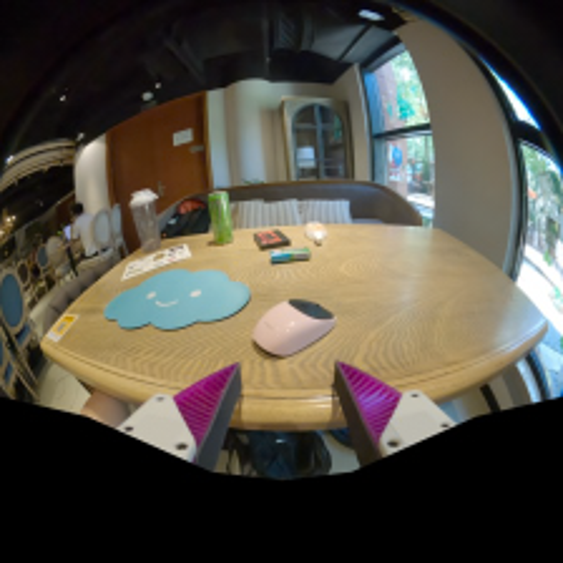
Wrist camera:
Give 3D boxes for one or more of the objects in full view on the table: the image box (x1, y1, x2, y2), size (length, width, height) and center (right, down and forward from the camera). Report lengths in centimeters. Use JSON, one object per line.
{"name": "pink computer mouse", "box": [254, 299, 337, 357], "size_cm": [9.3, 5.2, 3.4], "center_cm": [1.5, 5.5, 25.9]}

